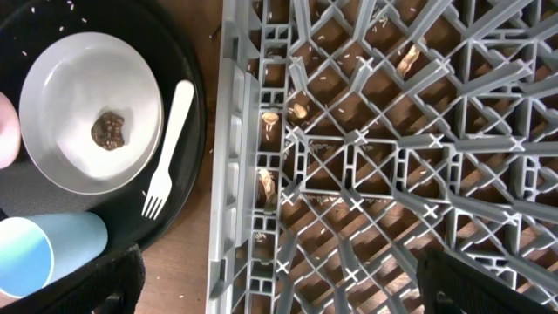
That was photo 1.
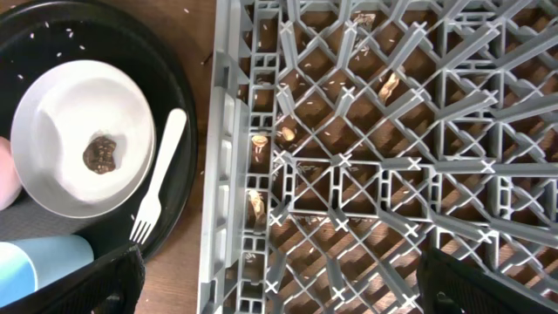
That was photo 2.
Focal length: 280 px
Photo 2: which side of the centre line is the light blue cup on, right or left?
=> Left
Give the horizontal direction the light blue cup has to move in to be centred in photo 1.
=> Right
